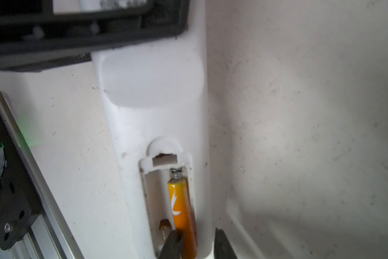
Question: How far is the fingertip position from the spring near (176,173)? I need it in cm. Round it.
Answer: About 4 centimetres.

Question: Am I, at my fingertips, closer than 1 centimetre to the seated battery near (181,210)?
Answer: no

